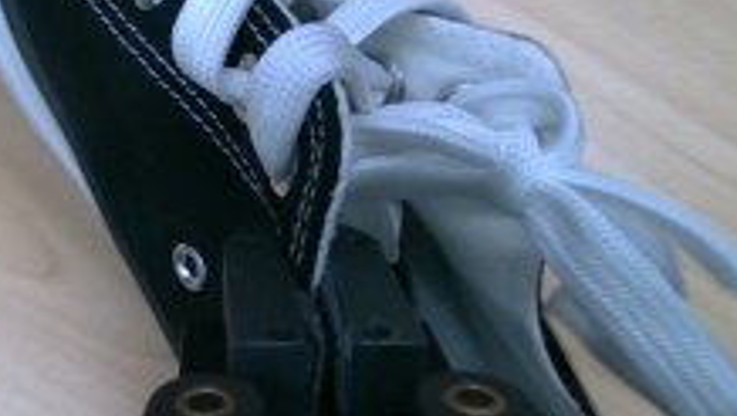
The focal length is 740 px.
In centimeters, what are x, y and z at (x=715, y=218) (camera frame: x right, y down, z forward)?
(9.2, 0.3, 21.8)

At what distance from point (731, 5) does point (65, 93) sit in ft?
0.621

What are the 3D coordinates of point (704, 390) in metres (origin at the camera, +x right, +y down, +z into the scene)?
(0.040, 0.022, 0.097)

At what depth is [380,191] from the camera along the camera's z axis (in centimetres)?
10.8

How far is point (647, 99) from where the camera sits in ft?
0.718

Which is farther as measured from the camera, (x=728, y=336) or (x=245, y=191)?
(x=728, y=336)

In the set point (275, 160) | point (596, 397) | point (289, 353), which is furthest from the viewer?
point (596, 397)

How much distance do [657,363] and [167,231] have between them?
7.5 cm

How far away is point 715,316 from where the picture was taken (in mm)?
214

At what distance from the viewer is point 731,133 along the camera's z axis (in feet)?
0.732

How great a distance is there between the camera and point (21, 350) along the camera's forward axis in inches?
6.80

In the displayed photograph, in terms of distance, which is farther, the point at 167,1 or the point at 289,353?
the point at 167,1

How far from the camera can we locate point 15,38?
128 millimetres

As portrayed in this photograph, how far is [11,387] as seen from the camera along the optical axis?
0.171 metres

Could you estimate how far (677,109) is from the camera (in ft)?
0.724

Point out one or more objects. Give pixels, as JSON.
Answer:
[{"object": "loose lace bow", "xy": [535, 160]}]

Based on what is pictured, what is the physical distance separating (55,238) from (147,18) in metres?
0.089
